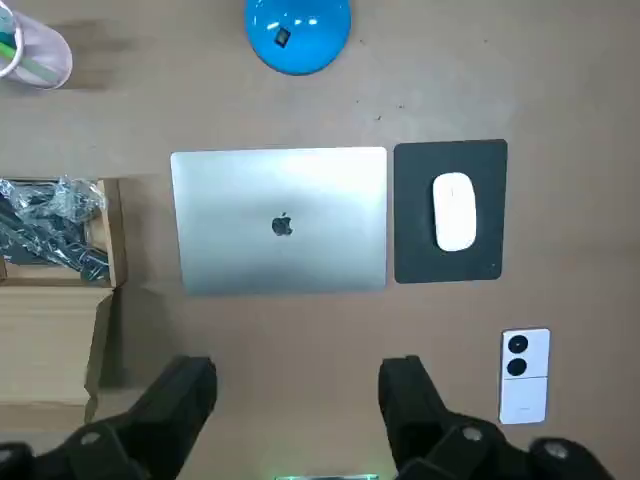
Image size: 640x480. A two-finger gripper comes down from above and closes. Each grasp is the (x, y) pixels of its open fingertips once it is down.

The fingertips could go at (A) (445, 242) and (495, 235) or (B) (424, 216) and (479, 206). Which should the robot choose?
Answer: B

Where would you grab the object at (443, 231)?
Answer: [[425, 214], [477, 208]]

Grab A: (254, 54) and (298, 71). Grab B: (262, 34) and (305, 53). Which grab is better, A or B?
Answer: B

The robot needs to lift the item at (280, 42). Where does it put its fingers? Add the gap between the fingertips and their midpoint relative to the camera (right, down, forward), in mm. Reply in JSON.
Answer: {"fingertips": [[272, 36], [296, 50]], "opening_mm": 36, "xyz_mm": [-52, -267, 512]}

